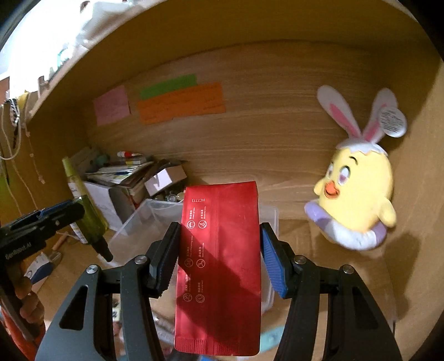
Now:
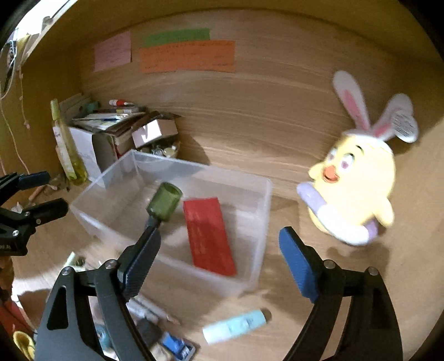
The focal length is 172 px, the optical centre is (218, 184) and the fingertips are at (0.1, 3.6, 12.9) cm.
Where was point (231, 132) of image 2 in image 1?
[234, 167]
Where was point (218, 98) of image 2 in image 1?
[216, 139]
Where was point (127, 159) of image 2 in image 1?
[144, 208]
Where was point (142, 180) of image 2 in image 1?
[161, 225]
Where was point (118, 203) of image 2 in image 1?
[141, 247]
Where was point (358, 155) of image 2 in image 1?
[352, 165]
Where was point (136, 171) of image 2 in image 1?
[154, 217]
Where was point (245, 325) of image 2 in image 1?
[271, 340]
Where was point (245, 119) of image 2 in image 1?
[244, 154]
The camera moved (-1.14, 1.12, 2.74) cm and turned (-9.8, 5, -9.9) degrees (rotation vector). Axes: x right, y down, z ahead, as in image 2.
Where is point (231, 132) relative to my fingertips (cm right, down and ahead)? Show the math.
In image 1: (234, 167)
Lens distortion: small
Without the rotation = (234, 167) rotated by (9.8, -5, 9.9) degrees = (225, 139)
Parallax in y = 139 - 132 = 7 px, too small to triangulate
Estimated depth: about 33.7 cm
Right of the camera: about 2.7 cm
Down from the camera: about -10.7 cm
From the fingertips = (right, down, depth) - fingertips = (2.7, -10.7, 33.7) - (0.1, 3.6, 12.9) = (2.6, -14.3, 20.8) cm
Between the fingers? no
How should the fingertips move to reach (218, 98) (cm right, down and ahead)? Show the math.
In image 1: (216, 139)
Lens distortion: small
Without the rotation = (216, 139) rotated by (9.8, -5, 9.9) degrees = (211, 105)
Parallax in x = 211 - 218 = -7 px, too small to triangulate
Estimated depth: about 30.1 cm
Right of the camera: about -0.1 cm
Down from the camera: about -16.6 cm
From the fingertips = (right, down, depth) - fingertips = (-0.1, -16.6, 30.1) - (0.1, 3.6, 12.9) = (-0.2, -20.2, 17.2) cm
Between the fingers? no
